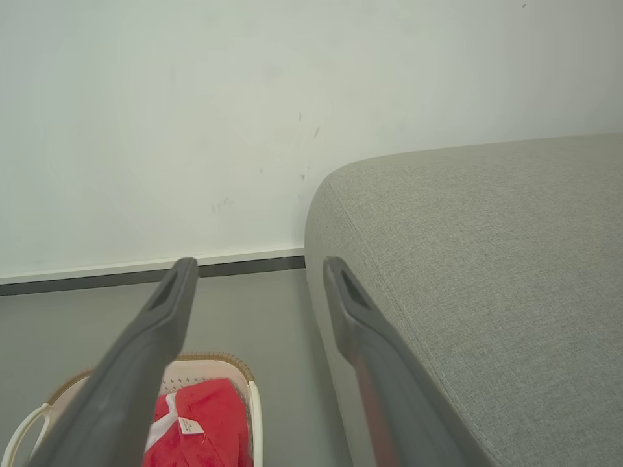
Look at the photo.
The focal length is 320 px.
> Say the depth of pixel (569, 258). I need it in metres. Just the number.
0.298
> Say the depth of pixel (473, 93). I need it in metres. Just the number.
0.680
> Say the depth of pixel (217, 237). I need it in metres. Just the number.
0.763
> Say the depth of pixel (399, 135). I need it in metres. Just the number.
0.703
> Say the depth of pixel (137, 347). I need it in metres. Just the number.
0.073
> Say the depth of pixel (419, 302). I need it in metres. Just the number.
0.297
